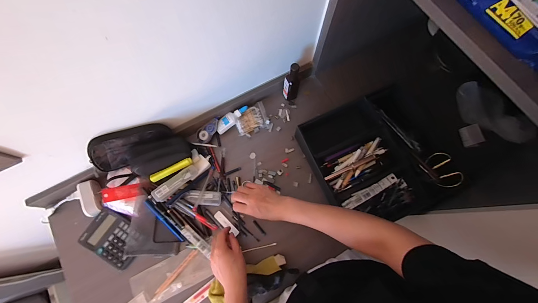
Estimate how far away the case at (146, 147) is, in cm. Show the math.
Edges: (91, 163), (189, 142)
Actual size across the line of sight ≈ 24.9 cm
Size in pixels = √((189 - 91)² + (163 - 142)²) = 100 px
Focal length ≈ 230 px
Distance = focal length · actual size / size in pixels = 230 · 24.9 / 100 = 57.3 cm
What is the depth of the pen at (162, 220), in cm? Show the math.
Edges: (145, 200), (183, 241)
Actual size across the line of sight ≈ 14.0 cm
Size in pixels = √((183 - 145)² + (241 - 200)²) = 56 px
Distance = focal length · actual size / size in pixels = 230 · 14.0 / 56 = 57.5 cm
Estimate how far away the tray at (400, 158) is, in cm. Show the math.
Edges: (322, 189), (430, 133)
Actual size across the line of sight ≈ 31.9 cm
Size in pixels = √((430 - 322)² + (189 - 133)²) = 122 px
Distance = focal length · actual size / size in pixels = 230 · 31.9 / 122 = 60.1 cm
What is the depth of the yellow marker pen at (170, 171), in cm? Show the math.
Edges: (149, 180), (192, 160)
Actual size across the line of sight ≈ 12.1 cm
Size in pixels = √((192 - 149)² + (180 - 160)²) = 47 px
Distance = focal length · actual size / size in pixels = 230 · 12.1 / 47 = 59.2 cm
